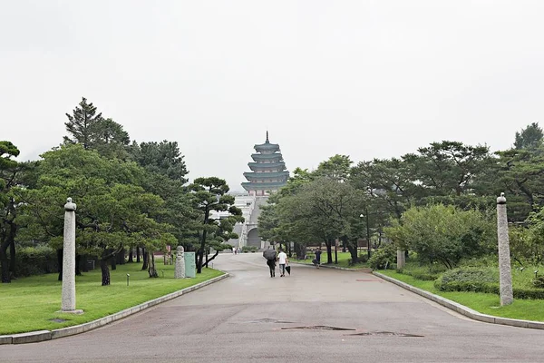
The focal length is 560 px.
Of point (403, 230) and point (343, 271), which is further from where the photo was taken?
point (343, 271)

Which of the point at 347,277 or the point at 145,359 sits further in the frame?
the point at 347,277

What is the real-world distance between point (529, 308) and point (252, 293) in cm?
1027

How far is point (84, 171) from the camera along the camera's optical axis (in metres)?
33.2

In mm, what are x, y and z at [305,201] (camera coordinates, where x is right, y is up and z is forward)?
(2616, -1541, 43875)

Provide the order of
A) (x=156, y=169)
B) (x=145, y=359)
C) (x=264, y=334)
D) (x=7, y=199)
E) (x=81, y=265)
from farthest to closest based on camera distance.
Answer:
(x=156, y=169) > (x=81, y=265) > (x=7, y=199) > (x=264, y=334) > (x=145, y=359)

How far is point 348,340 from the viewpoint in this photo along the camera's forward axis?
31.7 ft

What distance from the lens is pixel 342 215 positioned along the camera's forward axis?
43.8 m

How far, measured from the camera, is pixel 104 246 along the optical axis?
2491cm

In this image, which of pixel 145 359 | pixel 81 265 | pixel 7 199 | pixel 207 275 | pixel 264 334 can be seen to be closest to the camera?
pixel 145 359

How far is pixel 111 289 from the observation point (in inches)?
860

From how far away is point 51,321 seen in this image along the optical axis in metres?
12.6

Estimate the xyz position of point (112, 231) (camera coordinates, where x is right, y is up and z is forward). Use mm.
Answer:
(-7215, -2282, 25172)

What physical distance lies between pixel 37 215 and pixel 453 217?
1906 centimetres

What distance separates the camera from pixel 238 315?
45.9 feet

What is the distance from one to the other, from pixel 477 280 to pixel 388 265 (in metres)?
17.4

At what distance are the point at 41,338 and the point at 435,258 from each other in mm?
18135

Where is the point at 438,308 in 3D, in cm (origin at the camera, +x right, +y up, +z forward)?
(476, -362, 1589)

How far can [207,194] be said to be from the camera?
35.6m

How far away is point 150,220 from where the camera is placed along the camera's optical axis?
2591 centimetres

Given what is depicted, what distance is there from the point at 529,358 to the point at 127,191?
805 inches

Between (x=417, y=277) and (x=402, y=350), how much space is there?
670 inches

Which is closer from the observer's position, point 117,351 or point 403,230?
point 117,351
